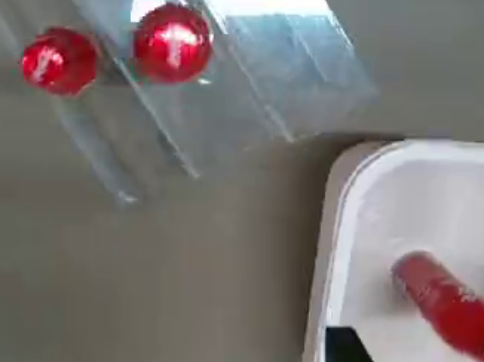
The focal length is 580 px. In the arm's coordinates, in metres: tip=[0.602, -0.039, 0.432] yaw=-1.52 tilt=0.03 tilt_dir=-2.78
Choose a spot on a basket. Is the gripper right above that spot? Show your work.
Basket: pixel (334, 235)
Spot straight below the gripper: (180, 123)
Offset right in the image ≈ 0.123 m
Offset up in the image ≈ -0.073 m
Image right, in the arm's axes = (cos(yaw), sin(yaw)) = (cos(-1.52), sin(-1.52)) = (0.051, -0.999)
Image up, in the arm's axes = (-sin(yaw), cos(yaw)) = (0.999, 0.051)
Move = offset right · image right + offset up · image up = 0.123 · (0.051, -0.999) + (-0.073) · (0.999, 0.051) = (-0.067, -0.127) m
Goal = tip + move = (0.602, -0.039) + (-0.067, -0.127) = (0.535, -0.166) m
Distance to move = √((-0.067)² + (-0.127)²) = 0.144 m
Lined up (within 0.02 m)? 0.144 ≥ 0.02, so no
